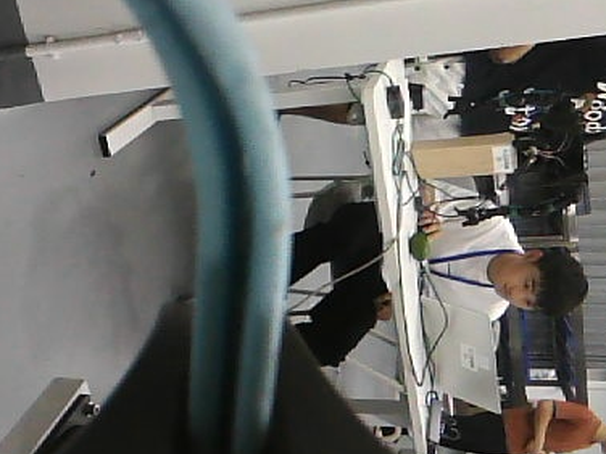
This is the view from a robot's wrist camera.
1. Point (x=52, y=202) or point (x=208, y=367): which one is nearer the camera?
point (x=208, y=367)
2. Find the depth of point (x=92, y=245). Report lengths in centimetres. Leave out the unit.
204
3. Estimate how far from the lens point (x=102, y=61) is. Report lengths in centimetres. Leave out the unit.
154
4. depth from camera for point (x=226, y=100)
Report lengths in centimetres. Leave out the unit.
8
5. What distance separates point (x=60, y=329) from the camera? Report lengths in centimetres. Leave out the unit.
189
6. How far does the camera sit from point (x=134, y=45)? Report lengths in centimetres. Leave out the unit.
151
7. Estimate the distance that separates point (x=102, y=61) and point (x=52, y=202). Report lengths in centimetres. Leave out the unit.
46
